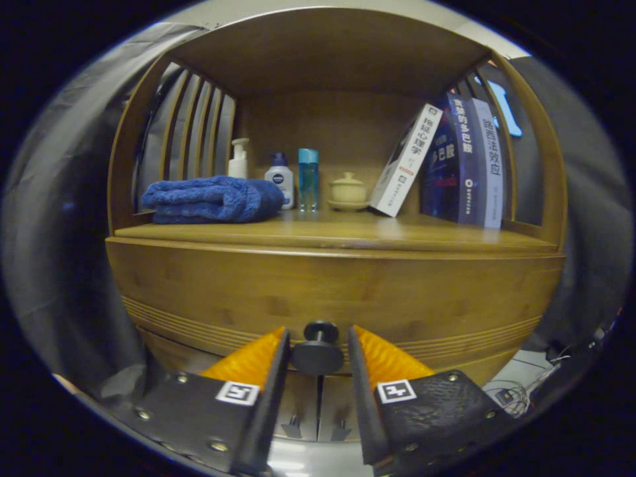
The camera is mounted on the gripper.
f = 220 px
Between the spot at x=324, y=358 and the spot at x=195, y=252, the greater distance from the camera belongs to the spot at x=195, y=252.
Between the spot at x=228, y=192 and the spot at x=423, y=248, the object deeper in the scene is the spot at x=228, y=192.
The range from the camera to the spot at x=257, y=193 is 23 centimetres.
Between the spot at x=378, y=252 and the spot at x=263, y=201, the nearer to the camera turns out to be the spot at x=378, y=252.
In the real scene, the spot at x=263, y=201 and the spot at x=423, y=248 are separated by 18 centimetres, point to point.
